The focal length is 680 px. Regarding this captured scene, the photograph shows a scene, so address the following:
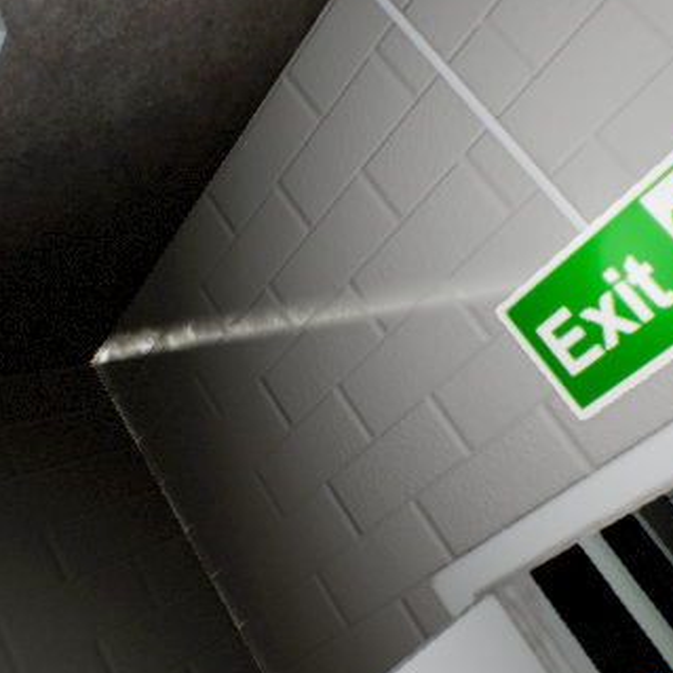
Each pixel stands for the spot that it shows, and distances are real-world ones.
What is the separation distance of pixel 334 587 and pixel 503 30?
1.37 m

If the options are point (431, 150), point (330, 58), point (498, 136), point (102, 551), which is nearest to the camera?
point (498, 136)

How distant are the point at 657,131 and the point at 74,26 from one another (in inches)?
42.3

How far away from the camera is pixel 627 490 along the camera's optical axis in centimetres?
126

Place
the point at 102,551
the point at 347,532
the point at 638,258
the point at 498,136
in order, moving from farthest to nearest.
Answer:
the point at 102,551 > the point at 347,532 > the point at 498,136 > the point at 638,258

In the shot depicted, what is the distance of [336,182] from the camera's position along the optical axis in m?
1.62

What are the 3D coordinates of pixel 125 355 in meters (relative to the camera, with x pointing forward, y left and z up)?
(2.19, 0.69, -0.06)

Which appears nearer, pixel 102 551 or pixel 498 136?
pixel 498 136

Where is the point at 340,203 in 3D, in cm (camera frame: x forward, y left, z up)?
(162, -1, 32)

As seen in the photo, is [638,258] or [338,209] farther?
[338,209]

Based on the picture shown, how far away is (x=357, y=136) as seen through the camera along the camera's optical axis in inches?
61.9

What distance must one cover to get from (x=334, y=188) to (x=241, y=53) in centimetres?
37

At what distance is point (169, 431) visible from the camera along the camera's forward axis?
82.5 inches

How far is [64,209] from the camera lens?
5.39 feet

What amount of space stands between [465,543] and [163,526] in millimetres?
1004

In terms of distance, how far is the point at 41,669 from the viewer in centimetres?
161

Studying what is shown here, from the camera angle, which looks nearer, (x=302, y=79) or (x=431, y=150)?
(x=431, y=150)

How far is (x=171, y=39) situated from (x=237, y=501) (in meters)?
1.22

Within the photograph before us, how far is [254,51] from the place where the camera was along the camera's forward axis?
62.1 inches

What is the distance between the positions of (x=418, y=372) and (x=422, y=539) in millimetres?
396

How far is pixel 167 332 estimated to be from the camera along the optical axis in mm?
2053

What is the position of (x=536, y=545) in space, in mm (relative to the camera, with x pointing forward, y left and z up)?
(1382, -412, -431)

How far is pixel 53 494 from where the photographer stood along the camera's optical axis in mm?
1919
